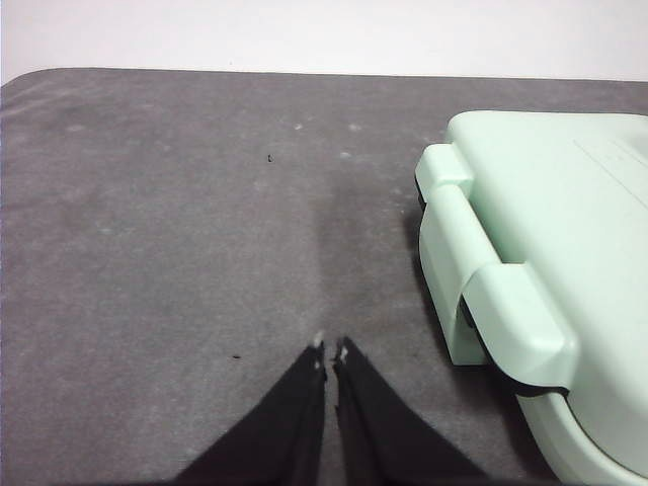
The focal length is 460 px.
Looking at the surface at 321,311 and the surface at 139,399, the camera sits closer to the surface at 139,399.
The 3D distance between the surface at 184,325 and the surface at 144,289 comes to 4.6 centimetres.
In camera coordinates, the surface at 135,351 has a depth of 25.9 centimetres.
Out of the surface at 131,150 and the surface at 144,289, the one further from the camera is the surface at 131,150.
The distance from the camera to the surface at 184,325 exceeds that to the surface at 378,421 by 19.5 centimetres.
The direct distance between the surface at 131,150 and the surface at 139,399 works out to 29.7 centimetres.
